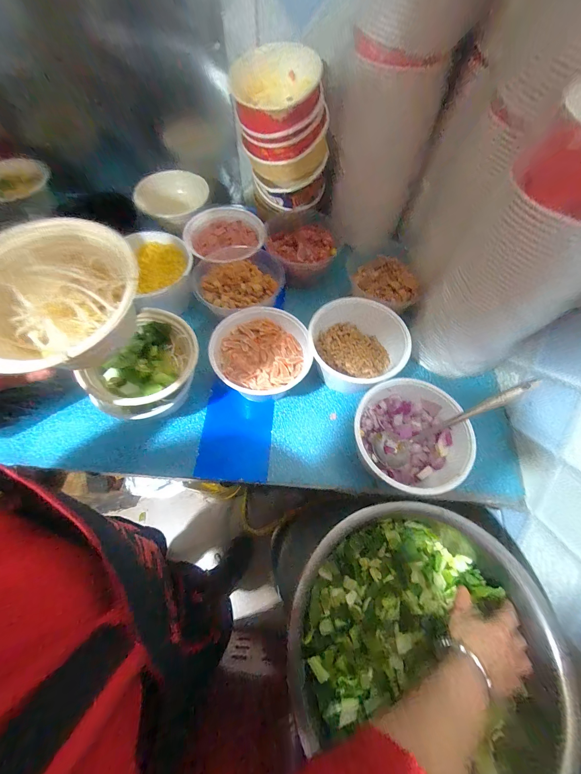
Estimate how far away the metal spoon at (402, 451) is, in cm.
43.3
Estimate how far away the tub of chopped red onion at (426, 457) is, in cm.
45.9
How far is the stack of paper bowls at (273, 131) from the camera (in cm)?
59.2
